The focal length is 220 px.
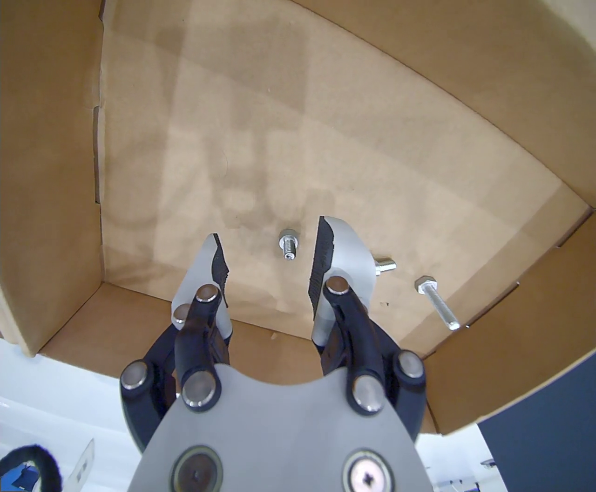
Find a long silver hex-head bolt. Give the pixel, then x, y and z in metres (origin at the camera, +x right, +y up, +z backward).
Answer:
(437, 303), at (0.105, -0.044, -0.147)

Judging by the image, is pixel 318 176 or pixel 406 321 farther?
pixel 406 321

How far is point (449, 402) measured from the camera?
0.581ft

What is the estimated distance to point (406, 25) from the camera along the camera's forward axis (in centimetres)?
7.6

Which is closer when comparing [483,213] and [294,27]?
[294,27]

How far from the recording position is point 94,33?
9.0 centimetres

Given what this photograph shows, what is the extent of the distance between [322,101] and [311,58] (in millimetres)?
18

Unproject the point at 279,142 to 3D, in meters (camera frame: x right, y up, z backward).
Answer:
(-0.003, 0.050, -0.117)

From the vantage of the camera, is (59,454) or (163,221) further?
(59,454)

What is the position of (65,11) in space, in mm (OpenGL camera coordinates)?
(-83, 87, -73)

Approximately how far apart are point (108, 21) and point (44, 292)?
0.14 metres

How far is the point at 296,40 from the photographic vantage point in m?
0.09

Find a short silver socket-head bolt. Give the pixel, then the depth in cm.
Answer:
[288,244], 13.8 cm

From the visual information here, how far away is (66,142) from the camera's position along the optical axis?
102mm

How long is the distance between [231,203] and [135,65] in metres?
0.08

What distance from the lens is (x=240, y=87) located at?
0.341 ft

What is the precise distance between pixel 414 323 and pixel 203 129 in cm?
21.7

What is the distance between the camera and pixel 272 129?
11.4cm

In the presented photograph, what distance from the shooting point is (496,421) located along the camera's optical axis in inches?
25.66
